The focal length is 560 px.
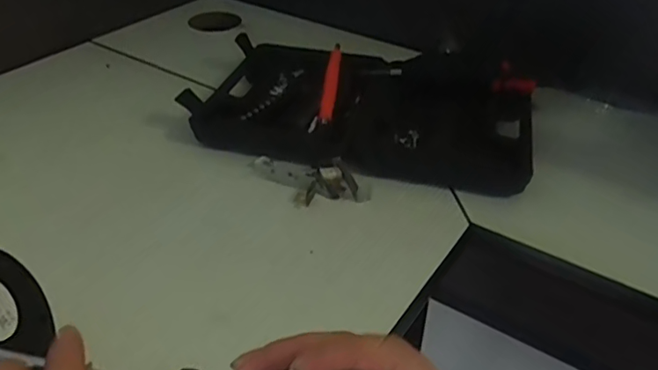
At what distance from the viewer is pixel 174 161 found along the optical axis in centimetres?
55.3

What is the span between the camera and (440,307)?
618 mm

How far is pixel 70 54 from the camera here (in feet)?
2.533

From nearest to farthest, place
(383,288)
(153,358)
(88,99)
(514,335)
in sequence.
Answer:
1. (153,358)
2. (383,288)
3. (514,335)
4. (88,99)

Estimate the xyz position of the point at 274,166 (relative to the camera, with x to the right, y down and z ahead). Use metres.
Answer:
(-0.052, -0.018, 0.543)

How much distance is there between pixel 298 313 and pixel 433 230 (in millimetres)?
147

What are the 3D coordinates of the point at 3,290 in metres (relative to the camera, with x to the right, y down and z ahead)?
(-0.174, 0.056, 0.300)

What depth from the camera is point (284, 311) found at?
1.347ft

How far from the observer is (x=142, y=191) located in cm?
52.0

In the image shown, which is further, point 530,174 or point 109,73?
point 109,73

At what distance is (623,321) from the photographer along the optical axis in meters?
0.457

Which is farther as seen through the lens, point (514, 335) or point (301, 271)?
point (514, 335)

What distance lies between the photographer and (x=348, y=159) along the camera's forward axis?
0.543 metres

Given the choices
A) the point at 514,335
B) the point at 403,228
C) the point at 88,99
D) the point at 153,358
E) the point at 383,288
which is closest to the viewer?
the point at 153,358

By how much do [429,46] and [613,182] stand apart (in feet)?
1.051

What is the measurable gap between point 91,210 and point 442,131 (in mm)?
353

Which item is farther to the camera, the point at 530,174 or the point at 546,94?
the point at 546,94

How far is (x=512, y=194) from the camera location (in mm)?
511

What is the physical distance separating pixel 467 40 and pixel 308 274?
0.418m

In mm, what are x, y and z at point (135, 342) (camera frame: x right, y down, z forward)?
(-134, 109, 388)

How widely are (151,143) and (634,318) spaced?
1.566 feet

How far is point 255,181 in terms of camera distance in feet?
1.739

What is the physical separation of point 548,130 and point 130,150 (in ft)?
1.445
